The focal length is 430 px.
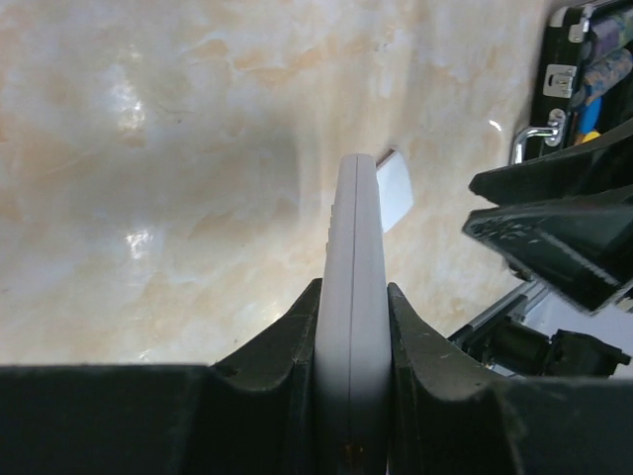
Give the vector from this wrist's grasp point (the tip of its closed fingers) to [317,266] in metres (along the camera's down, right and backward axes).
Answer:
(-0.002, -0.012, -0.104)

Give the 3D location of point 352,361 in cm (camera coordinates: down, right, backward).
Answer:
(2.5, 0.7, -8.5)

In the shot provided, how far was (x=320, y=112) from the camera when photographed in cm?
21.4

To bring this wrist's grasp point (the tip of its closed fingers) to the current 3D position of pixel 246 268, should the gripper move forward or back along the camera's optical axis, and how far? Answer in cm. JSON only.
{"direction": "forward", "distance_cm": 6.4}

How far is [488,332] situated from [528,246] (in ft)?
1.102

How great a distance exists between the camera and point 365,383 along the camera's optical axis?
84mm

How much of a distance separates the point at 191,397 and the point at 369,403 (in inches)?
2.18

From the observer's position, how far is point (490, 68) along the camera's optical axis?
0.323 metres

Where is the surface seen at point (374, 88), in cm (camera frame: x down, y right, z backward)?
(-8.3, 3.2, -23.5)

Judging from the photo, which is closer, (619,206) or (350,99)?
(619,206)

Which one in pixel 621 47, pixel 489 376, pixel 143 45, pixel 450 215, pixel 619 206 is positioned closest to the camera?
pixel 489 376

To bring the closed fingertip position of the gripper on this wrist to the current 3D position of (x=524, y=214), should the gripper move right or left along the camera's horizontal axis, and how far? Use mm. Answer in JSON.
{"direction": "right", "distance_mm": 92}

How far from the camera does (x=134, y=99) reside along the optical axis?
0.495 feet

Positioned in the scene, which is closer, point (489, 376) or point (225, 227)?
point (489, 376)

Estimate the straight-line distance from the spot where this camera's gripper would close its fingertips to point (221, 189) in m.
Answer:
0.077

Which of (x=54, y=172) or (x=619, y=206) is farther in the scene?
(x=619, y=206)

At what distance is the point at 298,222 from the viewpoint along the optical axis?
0.228 metres

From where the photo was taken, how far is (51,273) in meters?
0.151

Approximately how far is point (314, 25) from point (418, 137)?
0.117m

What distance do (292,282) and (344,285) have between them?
137mm

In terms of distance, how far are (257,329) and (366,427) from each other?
15.4 cm

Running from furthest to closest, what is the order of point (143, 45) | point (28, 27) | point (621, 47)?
1. point (621, 47)
2. point (143, 45)
3. point (28, 27)

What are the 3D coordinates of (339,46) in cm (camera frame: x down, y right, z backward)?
(-9.4, 1.2, -20.8)

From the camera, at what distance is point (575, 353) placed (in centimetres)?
46.8

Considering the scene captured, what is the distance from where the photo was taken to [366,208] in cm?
14.2

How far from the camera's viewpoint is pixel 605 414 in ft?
0.105

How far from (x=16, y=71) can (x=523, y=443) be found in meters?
0.152
